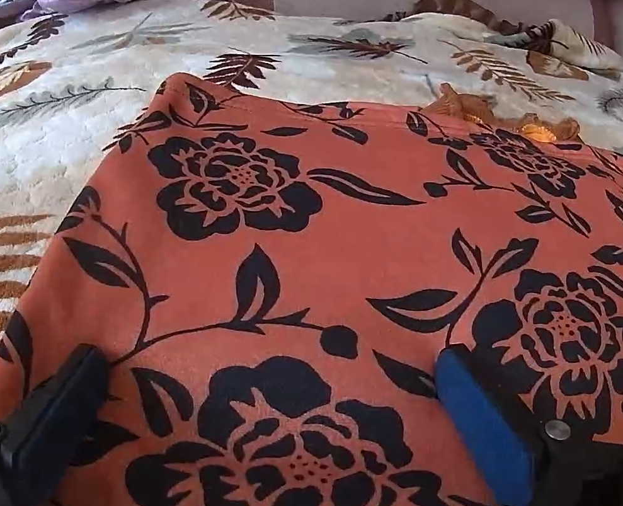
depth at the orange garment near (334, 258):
5.3 in
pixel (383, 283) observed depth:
5.0 in
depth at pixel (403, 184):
6.6 in
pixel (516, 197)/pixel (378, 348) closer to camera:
Pixel (378, 348)
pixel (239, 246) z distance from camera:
5.3 in
